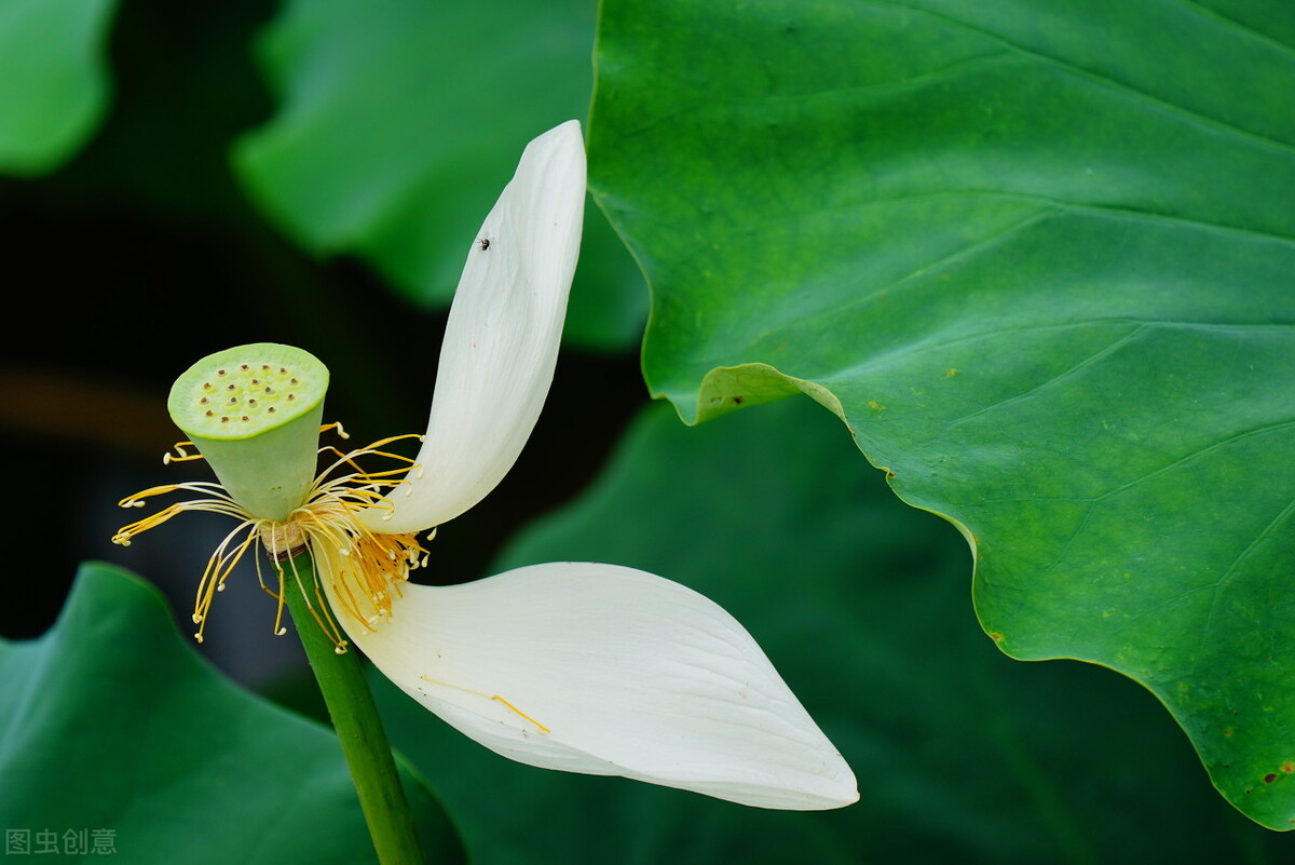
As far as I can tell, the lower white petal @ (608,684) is 39.1 cm from the camera.
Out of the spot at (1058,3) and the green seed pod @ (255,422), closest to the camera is the green seed pod @ (255,422).
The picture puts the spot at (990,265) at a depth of 48.6 cm.
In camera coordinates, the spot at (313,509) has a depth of 40.5 cm.
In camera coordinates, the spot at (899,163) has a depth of 50.4 cm.
